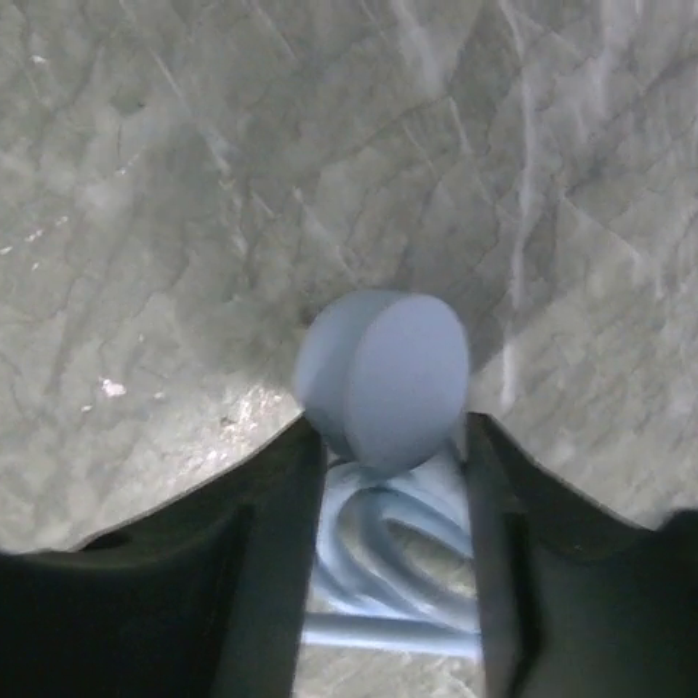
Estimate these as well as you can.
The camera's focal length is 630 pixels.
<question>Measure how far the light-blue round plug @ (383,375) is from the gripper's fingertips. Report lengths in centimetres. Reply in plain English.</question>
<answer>That's about 2.4 cm.</answer>
